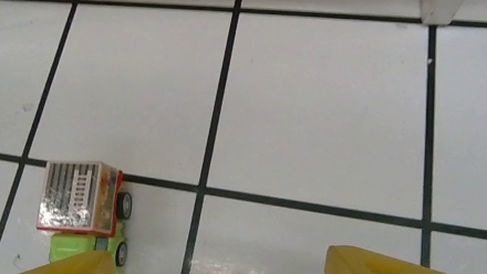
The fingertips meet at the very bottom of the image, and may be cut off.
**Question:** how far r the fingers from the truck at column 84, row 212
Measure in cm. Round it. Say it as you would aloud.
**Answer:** ten centimetres

